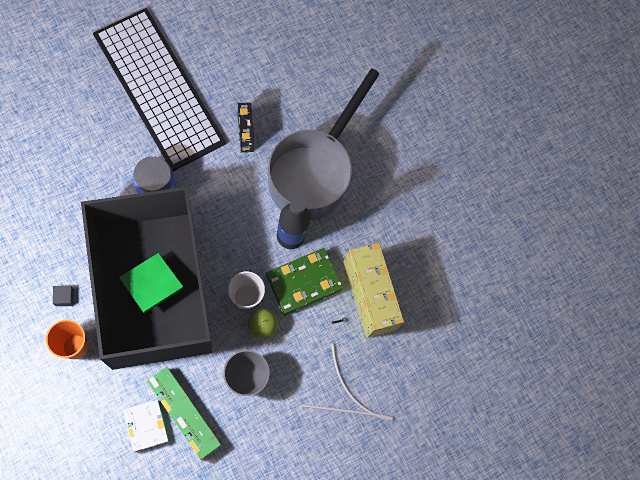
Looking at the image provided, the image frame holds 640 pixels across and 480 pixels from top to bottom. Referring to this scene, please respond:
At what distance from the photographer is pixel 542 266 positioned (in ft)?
6.31

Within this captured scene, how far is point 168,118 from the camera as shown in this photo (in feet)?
6.28

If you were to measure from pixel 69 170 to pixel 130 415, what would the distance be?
20.76 inches

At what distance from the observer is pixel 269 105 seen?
1960mm

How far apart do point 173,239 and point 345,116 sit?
1.431 feet

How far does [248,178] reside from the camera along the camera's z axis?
191.4 cm

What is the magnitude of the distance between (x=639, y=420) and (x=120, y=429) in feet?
3.45

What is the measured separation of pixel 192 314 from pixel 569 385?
0.79m

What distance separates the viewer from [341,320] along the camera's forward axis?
1.85 metres

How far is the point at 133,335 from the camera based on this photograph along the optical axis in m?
1.81

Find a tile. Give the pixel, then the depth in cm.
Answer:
(151, 283), 177.8 cm

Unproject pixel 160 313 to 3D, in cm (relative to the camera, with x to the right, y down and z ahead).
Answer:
(-32.2, 14.8, 182.3)

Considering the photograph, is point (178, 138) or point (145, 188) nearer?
point (145, 188)

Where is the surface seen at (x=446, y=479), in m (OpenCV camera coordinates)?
(0.252, 0.476, 1.795)

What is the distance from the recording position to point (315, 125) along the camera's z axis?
195.8cm

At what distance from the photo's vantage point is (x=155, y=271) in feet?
5.87

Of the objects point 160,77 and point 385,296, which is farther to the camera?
point 160,77
